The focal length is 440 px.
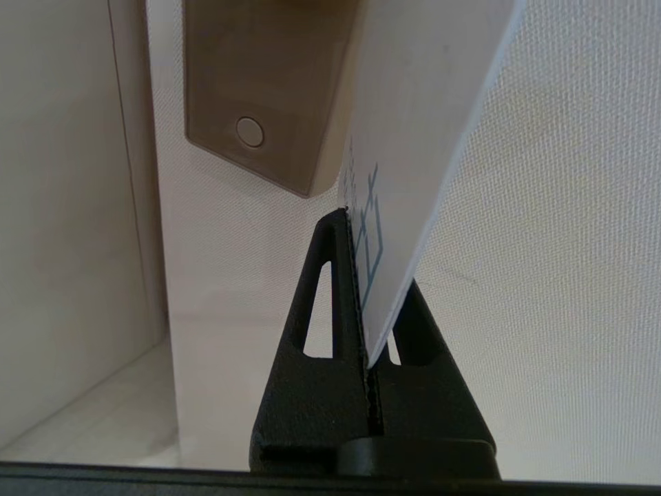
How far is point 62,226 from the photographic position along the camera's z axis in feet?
2.038

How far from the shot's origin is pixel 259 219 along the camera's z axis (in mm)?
241

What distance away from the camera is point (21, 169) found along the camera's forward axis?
527mm

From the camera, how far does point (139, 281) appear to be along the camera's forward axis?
2.717ft

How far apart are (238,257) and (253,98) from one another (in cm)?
11.1

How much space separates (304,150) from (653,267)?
0.460ft

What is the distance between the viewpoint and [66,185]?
23.17 inches

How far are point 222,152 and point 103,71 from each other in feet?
1.378

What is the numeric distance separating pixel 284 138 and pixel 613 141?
0.120 metres

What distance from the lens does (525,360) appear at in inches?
8.73

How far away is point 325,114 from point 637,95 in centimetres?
10.2

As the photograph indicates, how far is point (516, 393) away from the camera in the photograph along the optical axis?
9.38 inches

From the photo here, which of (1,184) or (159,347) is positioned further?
(159,347)

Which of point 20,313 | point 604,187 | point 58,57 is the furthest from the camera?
point 20,313

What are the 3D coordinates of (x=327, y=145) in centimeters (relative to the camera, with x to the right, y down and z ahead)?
(-0.2, -4.3, 18.6)

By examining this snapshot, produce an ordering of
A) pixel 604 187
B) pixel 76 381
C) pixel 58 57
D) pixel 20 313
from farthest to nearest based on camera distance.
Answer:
pixel 76 381 > pixel 20 313 > pixel 58 57 > pixel 604 187

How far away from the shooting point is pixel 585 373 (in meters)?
0.210

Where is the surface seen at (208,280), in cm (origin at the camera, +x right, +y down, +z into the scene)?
(-8.1, 2.2, 29.3)

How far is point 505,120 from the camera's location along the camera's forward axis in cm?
16.0

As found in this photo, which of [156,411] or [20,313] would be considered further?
[156,411]

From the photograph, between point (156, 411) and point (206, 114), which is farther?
point (156, 411)

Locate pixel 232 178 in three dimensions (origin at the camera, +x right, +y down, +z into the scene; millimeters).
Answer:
(-51, -36, 229)
